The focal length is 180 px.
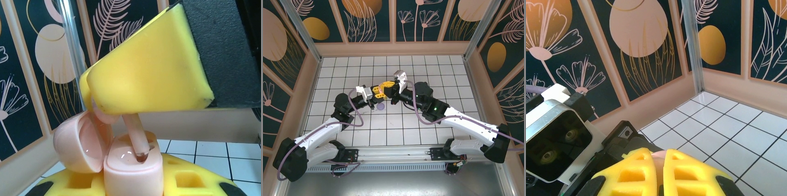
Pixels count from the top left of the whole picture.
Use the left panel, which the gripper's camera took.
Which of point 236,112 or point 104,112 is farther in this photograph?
point 236,112

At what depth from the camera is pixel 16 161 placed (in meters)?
0.599

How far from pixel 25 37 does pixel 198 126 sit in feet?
2.432

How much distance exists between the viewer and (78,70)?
0.870 metres

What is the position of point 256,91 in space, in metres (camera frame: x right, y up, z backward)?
(0.046, 0.003, -0.066)

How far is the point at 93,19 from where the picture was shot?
0.785 metres

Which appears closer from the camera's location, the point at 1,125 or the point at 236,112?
the point at 1,125

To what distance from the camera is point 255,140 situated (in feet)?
2.210

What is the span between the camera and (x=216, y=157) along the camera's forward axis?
0.575 metres

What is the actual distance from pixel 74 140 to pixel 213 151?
645mm

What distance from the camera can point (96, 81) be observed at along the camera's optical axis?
60mm

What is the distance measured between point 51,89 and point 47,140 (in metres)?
0.200

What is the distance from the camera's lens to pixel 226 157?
0.566m

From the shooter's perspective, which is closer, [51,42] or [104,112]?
[104,112]

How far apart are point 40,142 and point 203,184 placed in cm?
73.1

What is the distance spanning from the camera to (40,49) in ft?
2.295

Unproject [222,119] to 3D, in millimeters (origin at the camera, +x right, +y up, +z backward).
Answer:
(359, -82, -700)
